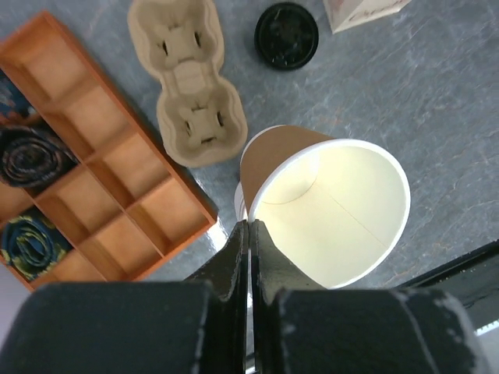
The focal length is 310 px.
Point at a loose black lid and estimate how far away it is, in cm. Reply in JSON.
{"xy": [286, 36], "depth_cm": 43.2}
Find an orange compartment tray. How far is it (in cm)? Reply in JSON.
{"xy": [101, 179], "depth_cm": 41.6}
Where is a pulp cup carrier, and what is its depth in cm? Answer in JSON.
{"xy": [187, 93], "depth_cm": 37.9}
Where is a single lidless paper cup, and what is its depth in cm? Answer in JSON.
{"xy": [327, 210], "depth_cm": 21.0}
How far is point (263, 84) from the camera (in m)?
0.457
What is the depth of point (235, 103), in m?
0.378
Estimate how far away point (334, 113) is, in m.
0.472
